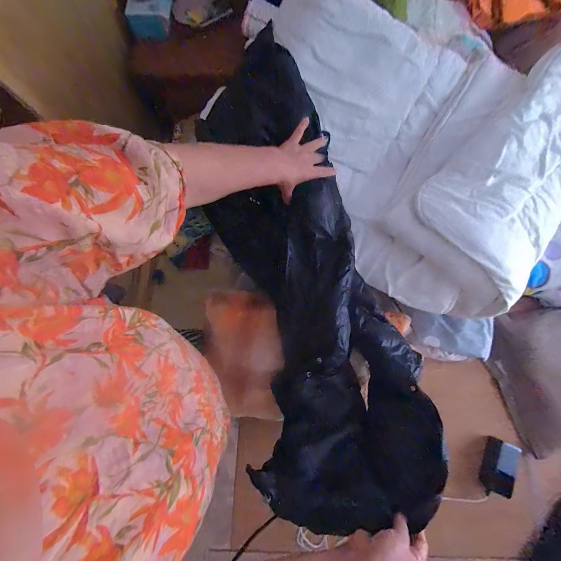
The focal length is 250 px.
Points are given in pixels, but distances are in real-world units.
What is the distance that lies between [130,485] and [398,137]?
0.803 meters

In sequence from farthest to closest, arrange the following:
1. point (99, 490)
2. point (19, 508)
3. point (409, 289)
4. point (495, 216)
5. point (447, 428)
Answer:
point (447, 428), point (409, 289), point (495, 216), point (99, 490), point (19, 508)

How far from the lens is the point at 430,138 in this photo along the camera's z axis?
0.627 m

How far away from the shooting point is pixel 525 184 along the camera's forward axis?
22.03 inches

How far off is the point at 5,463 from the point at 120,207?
193mm

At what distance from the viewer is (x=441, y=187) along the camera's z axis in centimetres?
57.3

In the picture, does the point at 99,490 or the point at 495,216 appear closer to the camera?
the point at 99,490

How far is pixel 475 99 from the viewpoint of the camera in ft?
1.983

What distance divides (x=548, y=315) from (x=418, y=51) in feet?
2.771

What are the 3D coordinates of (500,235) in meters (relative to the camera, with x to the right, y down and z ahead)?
(0.474, -0.098, 0.548)

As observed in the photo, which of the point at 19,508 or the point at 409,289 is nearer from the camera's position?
the point at 19,508

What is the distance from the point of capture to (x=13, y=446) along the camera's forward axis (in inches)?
6.52

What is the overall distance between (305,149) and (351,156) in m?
0.204

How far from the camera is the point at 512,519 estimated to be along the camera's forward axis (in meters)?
0.707

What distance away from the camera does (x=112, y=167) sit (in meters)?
0.223

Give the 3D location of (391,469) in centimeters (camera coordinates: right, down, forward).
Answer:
(18.3, 31.1, 41.7)

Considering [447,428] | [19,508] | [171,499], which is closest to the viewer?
[19,508]

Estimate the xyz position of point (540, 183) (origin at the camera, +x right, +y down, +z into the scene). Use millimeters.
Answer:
(575, -216, 564)

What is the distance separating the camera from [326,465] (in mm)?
449

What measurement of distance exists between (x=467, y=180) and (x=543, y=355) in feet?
1.972

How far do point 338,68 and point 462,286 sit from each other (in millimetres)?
603

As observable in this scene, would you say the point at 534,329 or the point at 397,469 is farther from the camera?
the point at 534,329

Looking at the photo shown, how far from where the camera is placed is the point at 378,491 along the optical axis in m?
0.402
